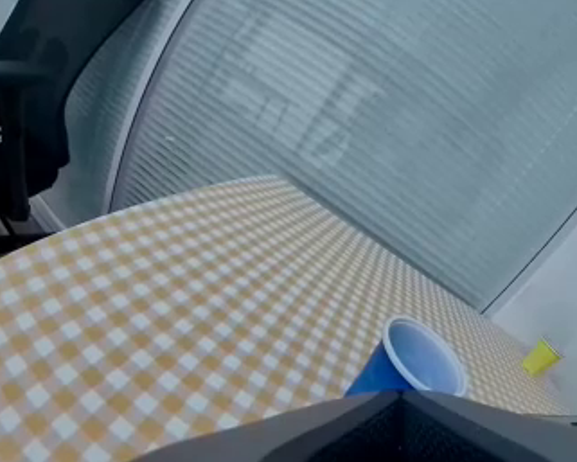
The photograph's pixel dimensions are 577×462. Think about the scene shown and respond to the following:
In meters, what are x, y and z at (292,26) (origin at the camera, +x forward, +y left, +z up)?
(0.567, 0.024, 0.457)

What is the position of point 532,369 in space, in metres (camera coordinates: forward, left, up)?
(0.347, -0.470, -0.282)

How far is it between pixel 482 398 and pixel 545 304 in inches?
16.49

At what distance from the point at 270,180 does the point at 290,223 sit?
15.0 cm

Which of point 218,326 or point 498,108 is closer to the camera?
point 218,326

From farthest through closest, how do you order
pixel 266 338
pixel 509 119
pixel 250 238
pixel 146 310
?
pixel 509 119, pixel 250 238, pixel 266 338, pixel 146 310

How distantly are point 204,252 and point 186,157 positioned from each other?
1.766 feet

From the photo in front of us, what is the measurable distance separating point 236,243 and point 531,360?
1.925ft

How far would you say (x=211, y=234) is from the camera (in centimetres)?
30.6

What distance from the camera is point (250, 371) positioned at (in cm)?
18.4

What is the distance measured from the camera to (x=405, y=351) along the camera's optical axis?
183 mm

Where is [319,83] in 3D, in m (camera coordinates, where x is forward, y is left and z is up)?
(0.574, -0.049, 0.322)

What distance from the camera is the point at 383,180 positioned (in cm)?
56.7

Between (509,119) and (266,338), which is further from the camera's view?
(509,119)

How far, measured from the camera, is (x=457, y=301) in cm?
50.8

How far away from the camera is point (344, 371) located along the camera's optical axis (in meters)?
0.21

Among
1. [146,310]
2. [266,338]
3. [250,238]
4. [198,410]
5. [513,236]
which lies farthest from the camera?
[513,236]

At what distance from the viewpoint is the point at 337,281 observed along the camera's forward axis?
345 millimetres

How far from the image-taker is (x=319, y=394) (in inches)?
7.28

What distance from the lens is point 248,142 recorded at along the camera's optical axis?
0.66 meters

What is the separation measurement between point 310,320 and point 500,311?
0.55 metres

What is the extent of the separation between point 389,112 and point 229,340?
53.1cm

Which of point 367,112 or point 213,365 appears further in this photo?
point 367,112
